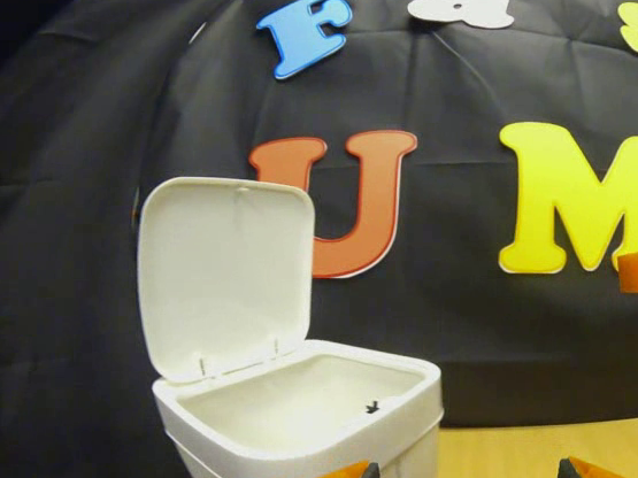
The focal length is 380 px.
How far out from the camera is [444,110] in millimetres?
615

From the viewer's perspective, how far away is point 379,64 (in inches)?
27.02

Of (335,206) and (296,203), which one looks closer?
(296,203)

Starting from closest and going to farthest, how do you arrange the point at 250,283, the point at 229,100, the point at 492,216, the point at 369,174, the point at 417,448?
1. the point at 417,448
2. the point at 250,283
3. the point at 492,216
4. the point at 369,174
5. the point at 229,100

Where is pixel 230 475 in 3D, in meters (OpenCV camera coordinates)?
(-0.075, 0.156, 0.188)

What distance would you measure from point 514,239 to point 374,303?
0.27 meters

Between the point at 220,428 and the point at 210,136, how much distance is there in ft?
2.08

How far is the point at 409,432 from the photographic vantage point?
23.7cm

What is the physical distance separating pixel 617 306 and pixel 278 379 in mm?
545

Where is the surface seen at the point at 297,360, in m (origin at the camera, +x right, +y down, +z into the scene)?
(-0.030, 0.145, 0.384)

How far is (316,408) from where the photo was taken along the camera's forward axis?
0.39 metres

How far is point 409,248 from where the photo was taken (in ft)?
1.97

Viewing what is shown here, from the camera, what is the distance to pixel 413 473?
23.7 cm

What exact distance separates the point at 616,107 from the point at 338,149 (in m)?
0.53

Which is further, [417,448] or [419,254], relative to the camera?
[419,254]

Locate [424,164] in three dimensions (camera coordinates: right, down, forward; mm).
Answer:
(171, -149, 610)

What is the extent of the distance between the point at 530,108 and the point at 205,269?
0.60 meters

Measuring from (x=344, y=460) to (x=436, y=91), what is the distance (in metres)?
0.67

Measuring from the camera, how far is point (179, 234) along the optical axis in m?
0.30

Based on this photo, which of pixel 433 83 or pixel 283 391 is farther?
pixel 433 83

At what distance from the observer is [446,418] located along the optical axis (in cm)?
56.1

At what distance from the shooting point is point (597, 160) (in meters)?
0.50

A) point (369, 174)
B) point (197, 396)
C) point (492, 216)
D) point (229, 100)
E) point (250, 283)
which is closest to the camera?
point (197, 396)
